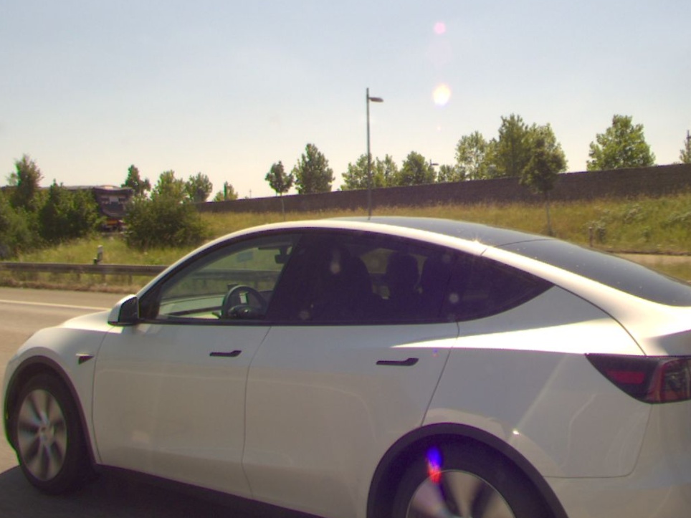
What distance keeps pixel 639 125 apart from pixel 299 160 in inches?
1271

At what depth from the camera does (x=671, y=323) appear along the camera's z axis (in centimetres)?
245

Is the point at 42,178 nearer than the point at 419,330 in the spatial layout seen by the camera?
No

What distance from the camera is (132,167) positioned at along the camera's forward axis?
6824 centimetres

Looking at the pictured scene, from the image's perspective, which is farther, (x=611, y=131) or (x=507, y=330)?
(x=611, y=131)

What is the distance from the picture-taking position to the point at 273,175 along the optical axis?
5264cm

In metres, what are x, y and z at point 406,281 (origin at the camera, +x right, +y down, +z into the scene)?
(0.28, 0.10, 3.12)

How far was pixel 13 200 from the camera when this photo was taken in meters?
38.9

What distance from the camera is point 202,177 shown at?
7894cm

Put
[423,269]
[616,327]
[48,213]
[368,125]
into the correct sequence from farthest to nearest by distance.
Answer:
[48,213]
[368,125]
[423,269]
[616,327]

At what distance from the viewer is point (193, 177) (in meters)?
78.7

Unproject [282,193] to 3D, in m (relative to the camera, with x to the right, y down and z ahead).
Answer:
(-4.41, -4.59, 51.84)

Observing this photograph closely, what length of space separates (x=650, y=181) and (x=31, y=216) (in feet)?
108

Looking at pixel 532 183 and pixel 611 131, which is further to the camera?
pixel 611 131

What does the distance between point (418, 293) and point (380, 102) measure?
2549cm

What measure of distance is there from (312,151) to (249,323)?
201ft

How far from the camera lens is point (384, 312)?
312cm

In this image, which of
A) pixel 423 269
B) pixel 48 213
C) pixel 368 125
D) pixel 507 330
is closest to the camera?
pixel 507 330

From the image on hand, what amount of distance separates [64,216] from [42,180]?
5.92 m

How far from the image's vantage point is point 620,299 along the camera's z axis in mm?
2499

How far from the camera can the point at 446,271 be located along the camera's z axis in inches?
124

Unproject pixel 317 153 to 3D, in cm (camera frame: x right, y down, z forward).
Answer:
(-235, -916, 6393)

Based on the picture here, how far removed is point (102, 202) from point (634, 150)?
4517 centimetres
